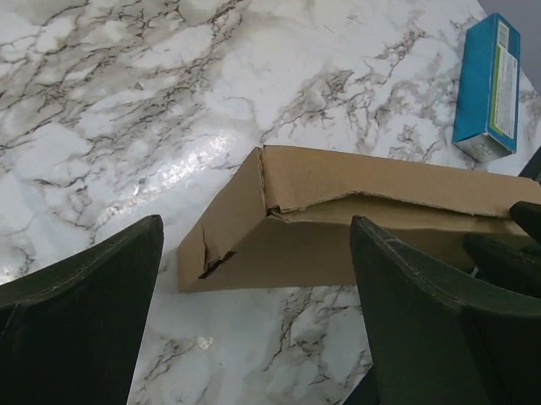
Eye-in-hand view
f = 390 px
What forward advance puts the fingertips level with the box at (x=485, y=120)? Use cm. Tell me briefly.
21.6 cm from the fingertips.
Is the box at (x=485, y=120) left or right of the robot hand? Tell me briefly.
Right!
